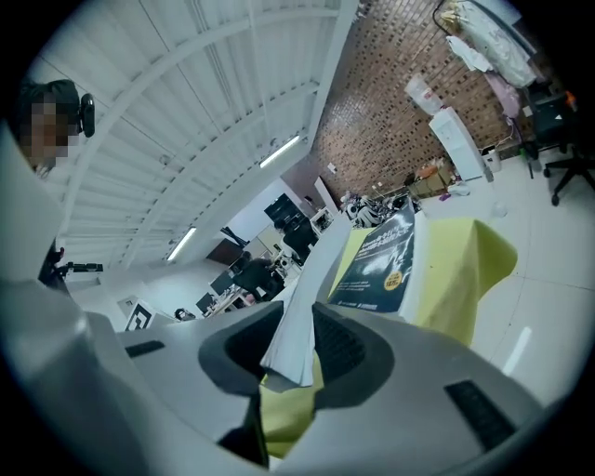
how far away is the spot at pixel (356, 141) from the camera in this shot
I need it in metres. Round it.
About 2.53 m.
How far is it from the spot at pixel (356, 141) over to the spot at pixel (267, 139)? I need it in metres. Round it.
About 2.02 m.
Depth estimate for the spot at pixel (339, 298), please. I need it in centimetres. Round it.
About 27 cm.
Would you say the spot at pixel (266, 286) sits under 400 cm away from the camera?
Yep.
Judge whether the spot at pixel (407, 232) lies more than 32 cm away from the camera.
Nope.
